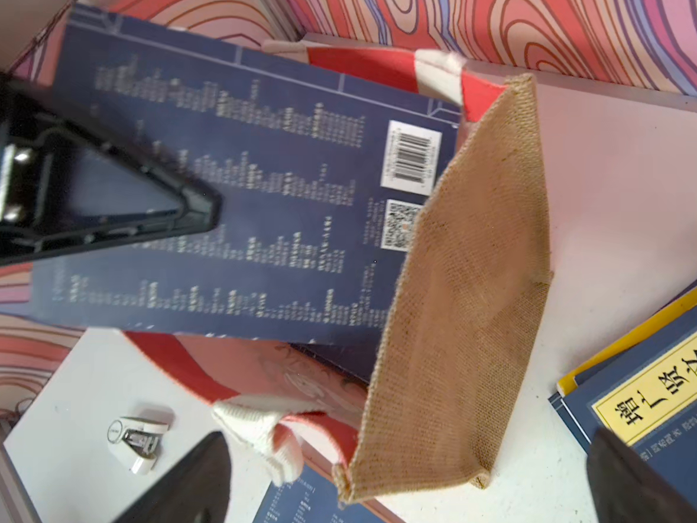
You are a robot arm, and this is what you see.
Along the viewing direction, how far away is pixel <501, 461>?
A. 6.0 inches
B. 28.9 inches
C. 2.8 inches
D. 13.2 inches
D. 13.2 inches

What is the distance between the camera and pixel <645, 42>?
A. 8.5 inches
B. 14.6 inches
B. 14.6 inches

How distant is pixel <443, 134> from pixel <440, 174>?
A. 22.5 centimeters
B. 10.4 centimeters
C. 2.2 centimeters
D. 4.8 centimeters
C. 2.2 centimeters

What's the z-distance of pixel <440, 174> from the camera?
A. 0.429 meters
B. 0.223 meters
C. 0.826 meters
B. 0.223 meters

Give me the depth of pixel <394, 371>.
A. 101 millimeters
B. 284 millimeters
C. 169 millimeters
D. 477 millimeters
C. 169 millimeters

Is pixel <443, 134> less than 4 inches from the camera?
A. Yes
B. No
B. No

